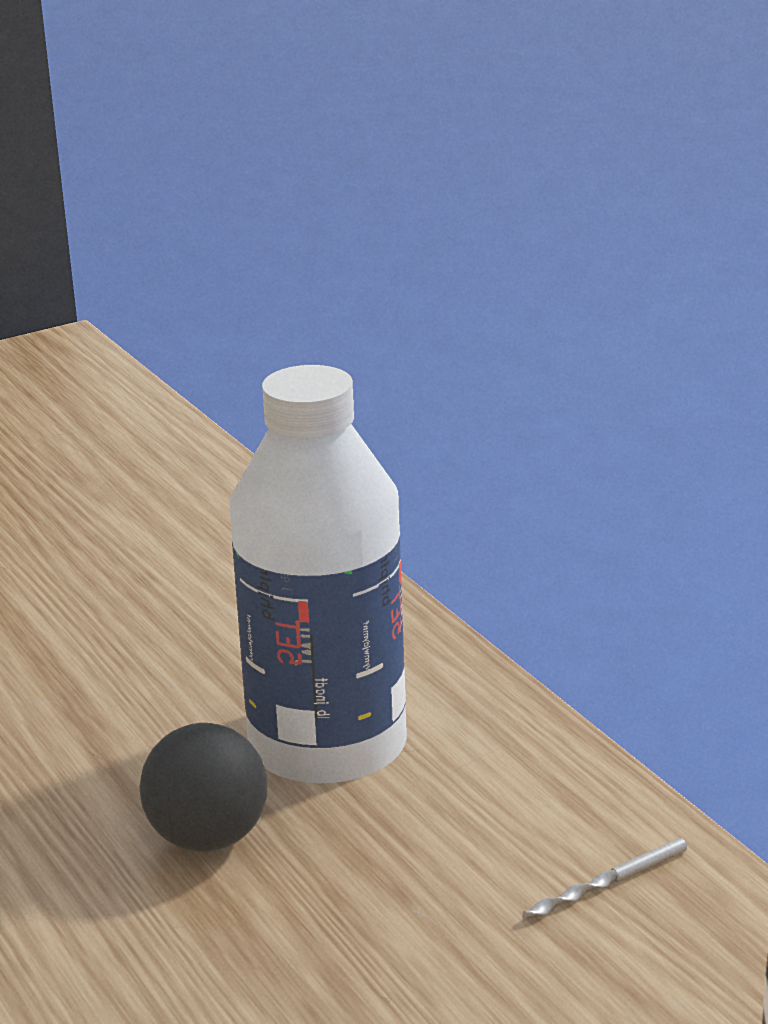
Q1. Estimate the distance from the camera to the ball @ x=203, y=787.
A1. 25.9 in

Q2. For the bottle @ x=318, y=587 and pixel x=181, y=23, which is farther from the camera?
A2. pixel x=181, y=23

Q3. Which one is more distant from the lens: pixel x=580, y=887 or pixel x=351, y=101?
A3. pixel x=351, y=101

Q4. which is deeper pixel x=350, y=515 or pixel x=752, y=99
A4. pixel x=752, y=99

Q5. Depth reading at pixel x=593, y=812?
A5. 27.3 in

